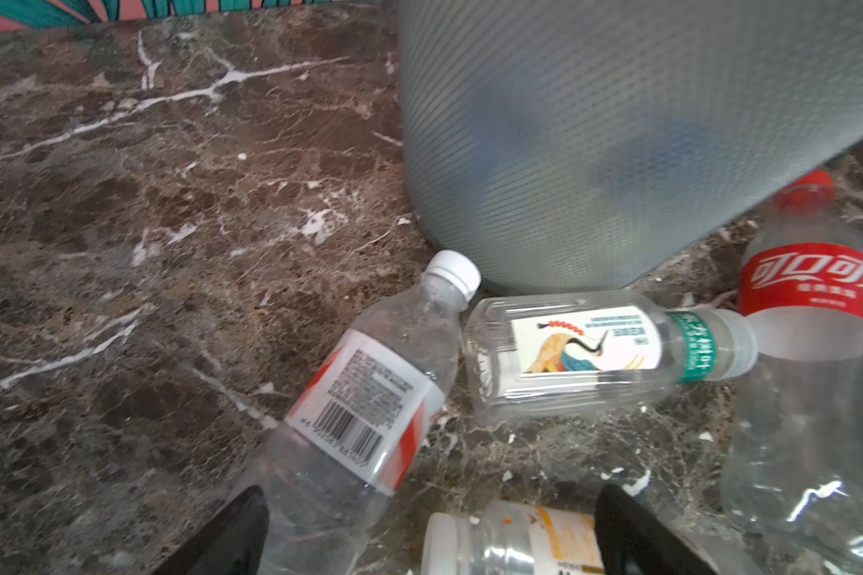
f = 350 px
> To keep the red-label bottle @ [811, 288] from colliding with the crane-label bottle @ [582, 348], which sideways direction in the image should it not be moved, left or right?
left
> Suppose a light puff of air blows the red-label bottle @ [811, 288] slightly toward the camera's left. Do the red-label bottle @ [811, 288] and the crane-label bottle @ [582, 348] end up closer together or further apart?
closer together
